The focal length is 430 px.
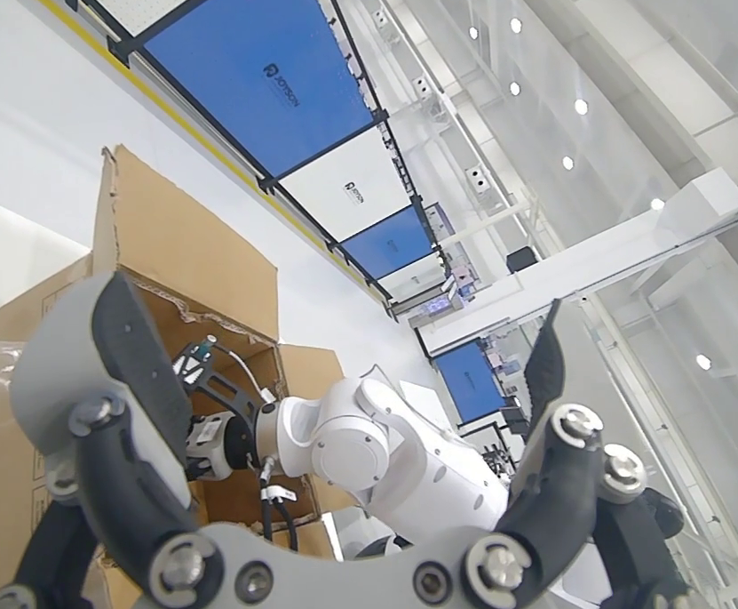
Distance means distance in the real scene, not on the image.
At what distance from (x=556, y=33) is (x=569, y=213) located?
3.57 meters

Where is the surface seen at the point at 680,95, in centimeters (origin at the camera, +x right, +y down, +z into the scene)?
(508.0, -339.4, 675.2)

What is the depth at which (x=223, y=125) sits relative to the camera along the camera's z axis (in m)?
2.71

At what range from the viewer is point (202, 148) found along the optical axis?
257.8 cm

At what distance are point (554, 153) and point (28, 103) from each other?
29.126 feet

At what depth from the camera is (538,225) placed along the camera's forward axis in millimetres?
8282

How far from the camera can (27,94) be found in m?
1.33

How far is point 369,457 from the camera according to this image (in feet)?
1.30

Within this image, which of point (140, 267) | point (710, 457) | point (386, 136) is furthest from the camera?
point (710, 457)

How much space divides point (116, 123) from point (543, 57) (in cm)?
868.9

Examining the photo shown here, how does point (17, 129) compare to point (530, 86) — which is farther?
point (530, 86)

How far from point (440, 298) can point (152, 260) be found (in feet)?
23.03

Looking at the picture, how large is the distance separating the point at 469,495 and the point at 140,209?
0.42 m

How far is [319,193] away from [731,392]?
819.5 cm

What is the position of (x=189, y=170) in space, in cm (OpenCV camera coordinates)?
(-101.2, -76.0, 229.6)

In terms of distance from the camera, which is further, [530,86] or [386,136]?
[530,86]

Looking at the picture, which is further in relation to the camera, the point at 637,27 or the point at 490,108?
the point at 490,108

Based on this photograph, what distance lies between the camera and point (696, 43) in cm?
662.4

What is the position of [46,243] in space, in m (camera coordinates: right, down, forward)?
(-0.394, -0.074, 0.482)

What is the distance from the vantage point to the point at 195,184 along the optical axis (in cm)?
230.9

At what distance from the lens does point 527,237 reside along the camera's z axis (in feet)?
27.30

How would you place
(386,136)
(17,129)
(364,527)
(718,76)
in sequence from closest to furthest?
(17,129), (364,527), (386,136), (718,76)

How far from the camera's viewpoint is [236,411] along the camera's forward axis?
0.42m
